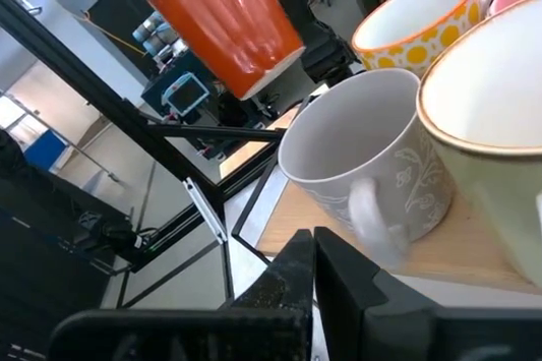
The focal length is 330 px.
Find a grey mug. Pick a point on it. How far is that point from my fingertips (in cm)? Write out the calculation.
Where the fingertips would meet: at (307, 242), depth ≈ 10.9 cm
Grey mug: at (371, 162), depth ≈ 17.0 cm
Ahead = object depth − fingertip depth = 17.0 − 10.9 = 6.1 cm
Right of the fingertips ≈ 3.9 cm
Down from the fingertips ≈ -3.1 cm
Distance = √(ahead² + right² + down²) = √(6.1² + 3.9² + (-3.1)²) = 7.9 cm
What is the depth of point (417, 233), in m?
0.223
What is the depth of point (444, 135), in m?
0.115
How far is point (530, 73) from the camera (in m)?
0.110
